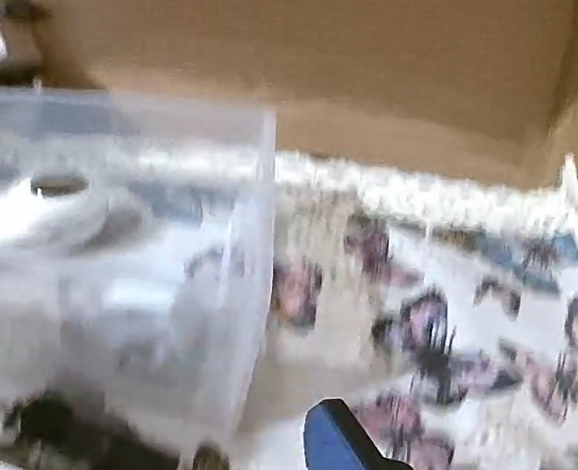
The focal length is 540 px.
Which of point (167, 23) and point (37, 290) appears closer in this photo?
point (37, 290)

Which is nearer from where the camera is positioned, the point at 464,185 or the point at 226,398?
the point at 226,398

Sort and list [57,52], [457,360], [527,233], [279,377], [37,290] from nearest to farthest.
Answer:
[37,290] < [279,377] < [457,360] < [527,233] < [57,52]

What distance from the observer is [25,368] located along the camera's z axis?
0.196 meters

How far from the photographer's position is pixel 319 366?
24.6cm

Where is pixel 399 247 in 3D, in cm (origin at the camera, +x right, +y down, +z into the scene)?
(7.1, 0.7, 33.9)

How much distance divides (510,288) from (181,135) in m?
0.223

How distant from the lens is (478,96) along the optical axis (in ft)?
1.376

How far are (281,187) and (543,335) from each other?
19.8 cm

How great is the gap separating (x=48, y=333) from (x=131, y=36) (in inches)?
11.41

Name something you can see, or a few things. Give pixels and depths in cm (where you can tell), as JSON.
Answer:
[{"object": "clear plastic box", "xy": [227, 320]}, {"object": "white thermometer", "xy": [10, 224], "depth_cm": 24.9}, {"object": "butterfly-print cloth", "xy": [490, 389], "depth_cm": 24.9}]

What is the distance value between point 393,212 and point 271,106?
13.4cm

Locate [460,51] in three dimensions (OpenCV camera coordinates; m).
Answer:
(0.144, -0.143, 0.401)

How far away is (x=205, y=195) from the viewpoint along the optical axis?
351 millimetres

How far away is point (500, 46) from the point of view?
396 millimetres

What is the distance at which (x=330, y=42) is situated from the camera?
0.402m

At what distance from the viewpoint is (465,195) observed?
1.243ft

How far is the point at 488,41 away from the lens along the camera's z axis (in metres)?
0.395
